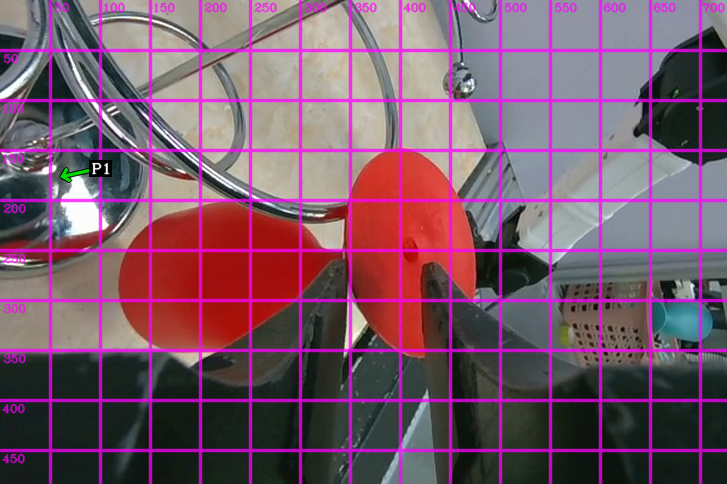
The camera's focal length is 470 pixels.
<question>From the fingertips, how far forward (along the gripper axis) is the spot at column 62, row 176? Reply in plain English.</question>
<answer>Close to 0.115 m.</answer>
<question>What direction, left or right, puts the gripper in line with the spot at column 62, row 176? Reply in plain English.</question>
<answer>For the spot at column 62, row 176, it's left.</answer>
